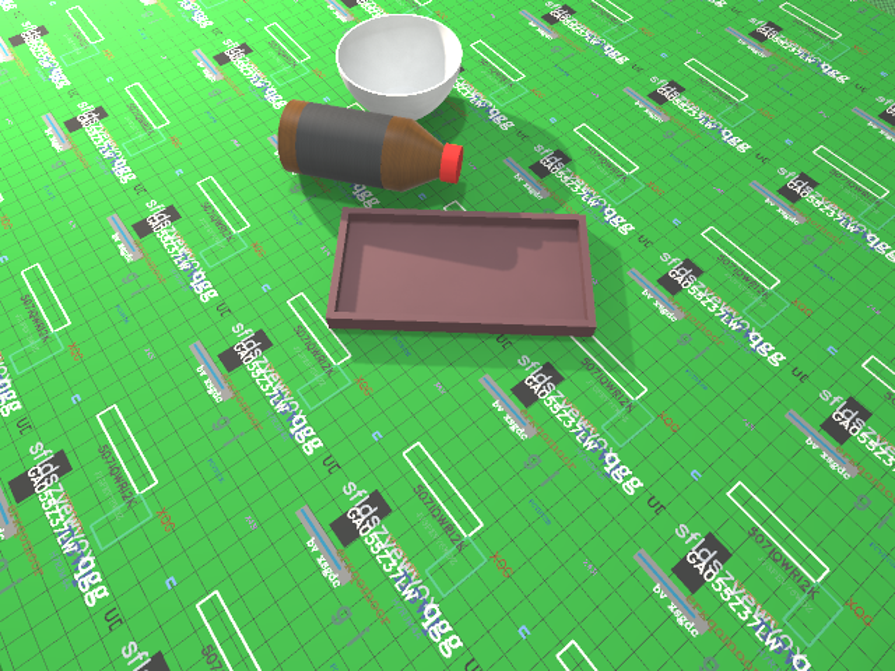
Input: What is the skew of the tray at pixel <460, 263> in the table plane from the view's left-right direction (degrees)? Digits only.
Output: 2
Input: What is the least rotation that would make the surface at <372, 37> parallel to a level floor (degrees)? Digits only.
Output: 73
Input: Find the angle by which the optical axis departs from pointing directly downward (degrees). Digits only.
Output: 28
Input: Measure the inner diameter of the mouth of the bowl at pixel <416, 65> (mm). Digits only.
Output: 104
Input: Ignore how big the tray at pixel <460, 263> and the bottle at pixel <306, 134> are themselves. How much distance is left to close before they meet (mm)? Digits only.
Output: 17
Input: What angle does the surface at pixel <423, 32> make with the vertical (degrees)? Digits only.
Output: 15
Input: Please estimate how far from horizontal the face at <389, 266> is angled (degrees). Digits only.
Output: 0
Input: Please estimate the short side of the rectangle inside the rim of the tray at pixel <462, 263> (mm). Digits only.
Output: 92
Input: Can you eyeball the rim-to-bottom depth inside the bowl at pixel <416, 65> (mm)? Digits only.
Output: 53
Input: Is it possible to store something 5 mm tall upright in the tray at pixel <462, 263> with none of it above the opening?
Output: Yes
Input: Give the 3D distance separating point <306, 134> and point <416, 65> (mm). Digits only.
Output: 156
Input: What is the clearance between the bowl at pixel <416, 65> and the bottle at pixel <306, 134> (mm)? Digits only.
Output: 10
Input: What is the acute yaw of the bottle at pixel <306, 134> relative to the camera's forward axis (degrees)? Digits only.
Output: 78
